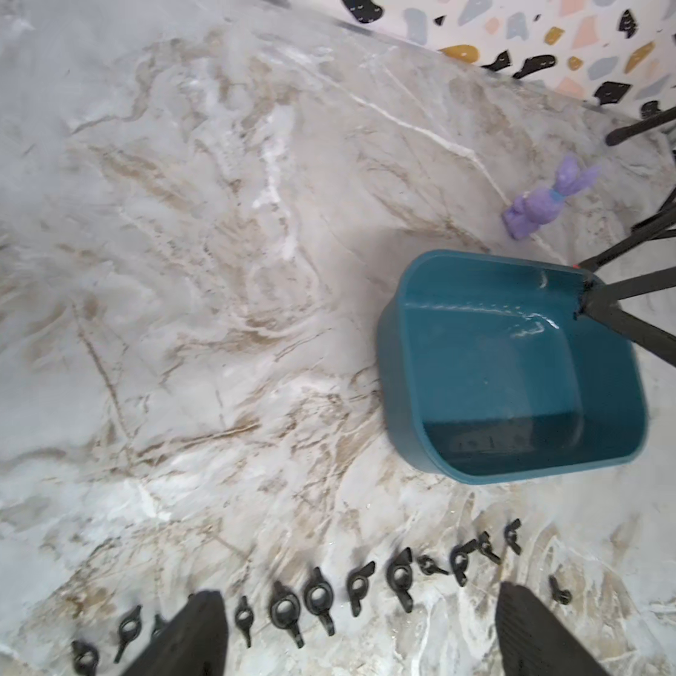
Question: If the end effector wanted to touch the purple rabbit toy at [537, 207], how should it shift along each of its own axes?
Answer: 169 mm right / 48 mm up / 359 mm forward

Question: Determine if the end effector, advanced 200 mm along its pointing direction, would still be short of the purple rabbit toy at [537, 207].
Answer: yep

